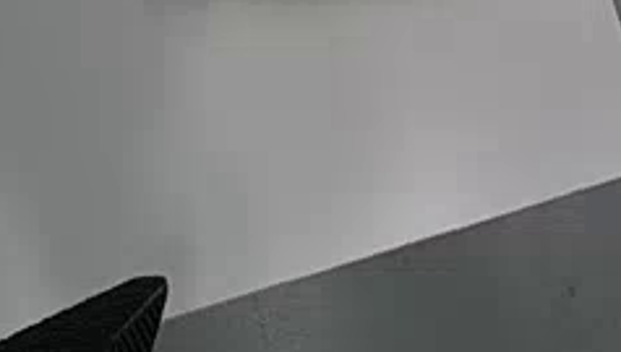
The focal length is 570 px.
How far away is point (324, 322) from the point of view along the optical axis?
1181mm

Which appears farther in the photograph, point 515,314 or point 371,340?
point 515,314

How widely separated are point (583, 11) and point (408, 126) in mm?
202

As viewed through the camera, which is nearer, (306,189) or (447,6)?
(306,189)

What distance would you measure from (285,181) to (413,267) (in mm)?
1076

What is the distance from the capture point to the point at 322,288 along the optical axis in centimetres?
119.4

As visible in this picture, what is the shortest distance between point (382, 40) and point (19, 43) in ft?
0.55

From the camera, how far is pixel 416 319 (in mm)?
1267

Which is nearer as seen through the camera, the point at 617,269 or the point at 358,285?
the point at 358,285

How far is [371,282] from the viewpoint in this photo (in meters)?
1.24

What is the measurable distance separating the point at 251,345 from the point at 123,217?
3.064 feet

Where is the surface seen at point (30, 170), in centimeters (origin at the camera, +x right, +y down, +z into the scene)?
(-10.0, -0.3, 22.1)

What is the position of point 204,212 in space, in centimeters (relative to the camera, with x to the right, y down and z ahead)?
(-4.3, 1.5, 24.5)

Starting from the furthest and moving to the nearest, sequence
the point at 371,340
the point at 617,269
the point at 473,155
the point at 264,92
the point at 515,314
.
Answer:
the point at 617,269 > the point at 515,314 > the point at 371,340 > the point at 473,155 > the point at 264,92

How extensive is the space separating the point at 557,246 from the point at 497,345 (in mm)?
347

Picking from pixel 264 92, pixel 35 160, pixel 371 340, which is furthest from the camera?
pixel 371 340

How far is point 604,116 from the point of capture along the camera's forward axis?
37.9 centimetres

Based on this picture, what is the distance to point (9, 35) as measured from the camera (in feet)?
0.74

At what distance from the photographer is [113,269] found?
0.744ft

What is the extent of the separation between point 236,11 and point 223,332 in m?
0.91

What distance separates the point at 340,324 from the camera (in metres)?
1.19

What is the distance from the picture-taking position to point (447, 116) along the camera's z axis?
0.31 m

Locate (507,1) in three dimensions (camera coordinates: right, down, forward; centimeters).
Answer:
(13.1, -11.7, 35.7)
